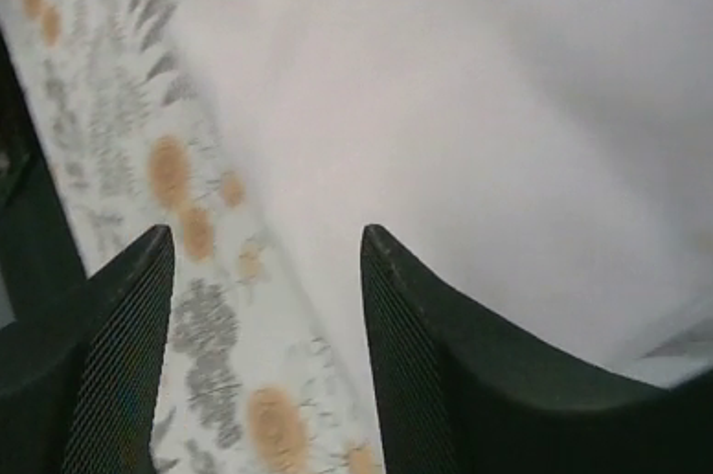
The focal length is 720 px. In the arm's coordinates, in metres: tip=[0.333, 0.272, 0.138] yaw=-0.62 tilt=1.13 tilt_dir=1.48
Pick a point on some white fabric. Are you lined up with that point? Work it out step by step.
White fabric: at (515, 19)
Going straight down, the gripper lands at: (554, 212)
Gap right in the picture ≈ -0.012 m
Gap up in the picture ≈ 0.065 m
Picture right, in the arm's axes = (cos(yaw), sin(yaw)) = (cos(-0.62), sin(-0.62)) = (0.814, -0.581)
Picture up, in the arm's axes = (-sin(yaw), cos(yaw)) = (0.581, 0.814)
Move = gap right * picture right + gap up * picture up = -0.012 * (0.814, -0.581) + 0.065 * (0.581, 0.814) = (0.028, 0.060) m
Goal = tip + move = (0.333, 0.272) + (0.028, 0.060) = (0.361, 0.332) m
Distance to move = sqrt(0.028^2 + 0.060^2) = 0.066 m
Lined up (within 0.02 m)? 0.066 >= 0.02, so no
